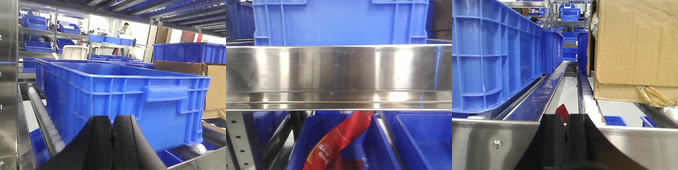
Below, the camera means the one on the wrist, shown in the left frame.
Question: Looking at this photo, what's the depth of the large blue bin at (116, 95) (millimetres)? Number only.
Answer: 294

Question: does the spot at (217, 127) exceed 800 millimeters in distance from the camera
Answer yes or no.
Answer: no

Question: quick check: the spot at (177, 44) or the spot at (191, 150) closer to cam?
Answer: spot at (191, 150)

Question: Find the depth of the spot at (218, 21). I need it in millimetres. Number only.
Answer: 1176

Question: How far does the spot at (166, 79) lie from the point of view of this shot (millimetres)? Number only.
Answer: 350

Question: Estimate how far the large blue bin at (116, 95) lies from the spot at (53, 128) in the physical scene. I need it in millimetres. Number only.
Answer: 274

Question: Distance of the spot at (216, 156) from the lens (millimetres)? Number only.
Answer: 358

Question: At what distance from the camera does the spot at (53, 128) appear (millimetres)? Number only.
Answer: 481

